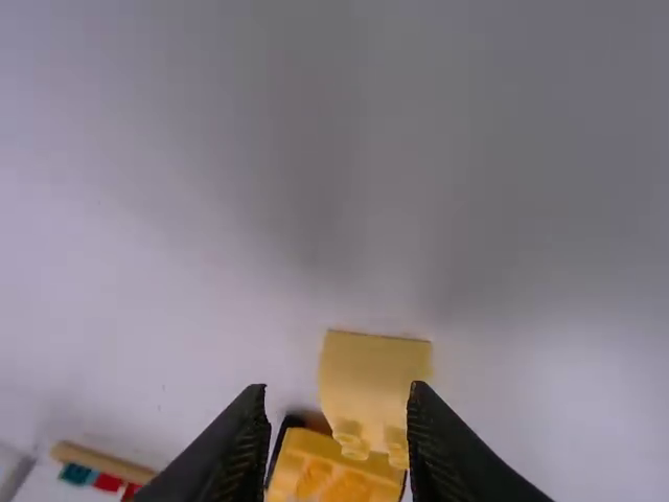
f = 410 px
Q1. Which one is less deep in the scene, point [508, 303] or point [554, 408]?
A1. Point [508, 303].

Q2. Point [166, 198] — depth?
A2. 0.10 meters.

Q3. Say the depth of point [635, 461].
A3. 0.14 meters.

